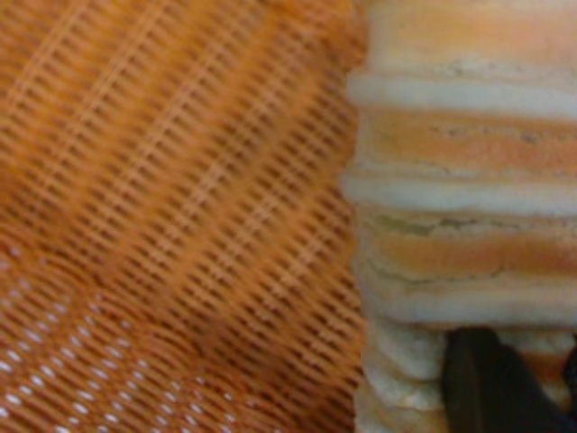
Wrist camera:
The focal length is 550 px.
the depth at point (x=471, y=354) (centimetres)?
Around 11 centimetres.
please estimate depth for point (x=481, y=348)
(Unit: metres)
That's 0.11 metres.
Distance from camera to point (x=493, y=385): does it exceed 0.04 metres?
Yes.
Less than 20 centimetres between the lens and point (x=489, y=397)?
Yes.
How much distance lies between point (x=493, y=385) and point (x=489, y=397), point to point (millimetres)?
They're about 4 millimetres apart.
